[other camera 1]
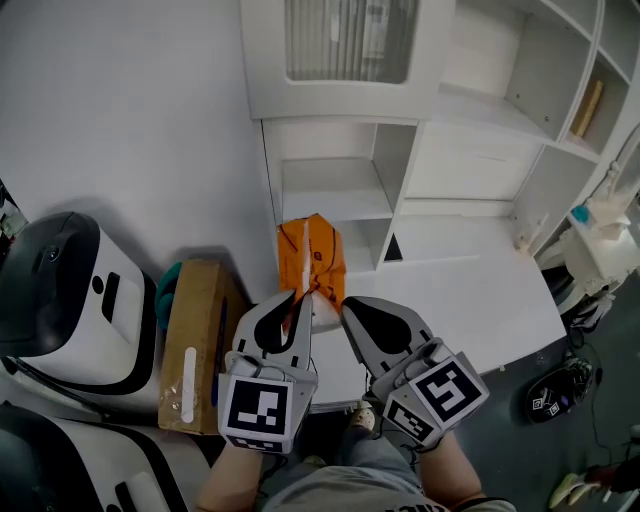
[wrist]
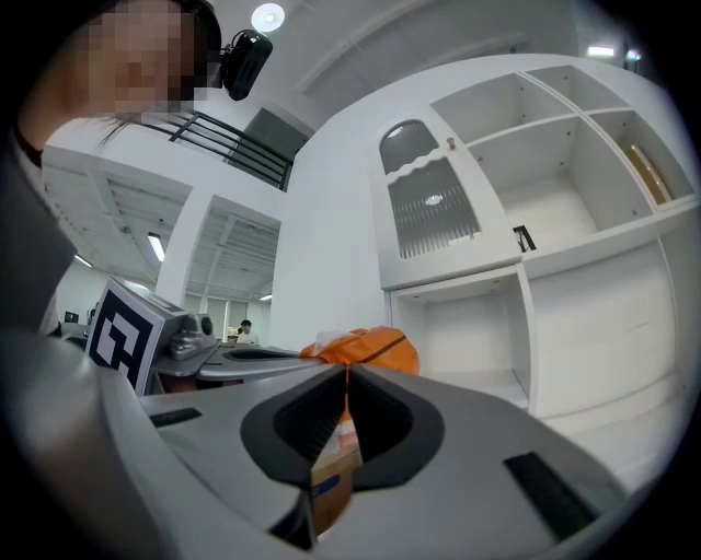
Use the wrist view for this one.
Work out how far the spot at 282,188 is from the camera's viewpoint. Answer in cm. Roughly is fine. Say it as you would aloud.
two hundred eight centimetres
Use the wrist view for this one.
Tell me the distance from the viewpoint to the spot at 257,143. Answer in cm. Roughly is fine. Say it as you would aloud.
one hundred eighty-nine centimetres
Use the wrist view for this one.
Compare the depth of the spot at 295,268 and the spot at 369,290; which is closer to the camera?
the spot at 369,290
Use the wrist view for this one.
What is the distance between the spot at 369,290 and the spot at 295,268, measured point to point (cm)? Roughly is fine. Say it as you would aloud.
seventy-eight centimetres
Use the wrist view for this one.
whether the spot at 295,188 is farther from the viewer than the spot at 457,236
yep
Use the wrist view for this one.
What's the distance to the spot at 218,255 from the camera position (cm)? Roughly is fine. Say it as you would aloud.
two hundred fifty-six centimetres
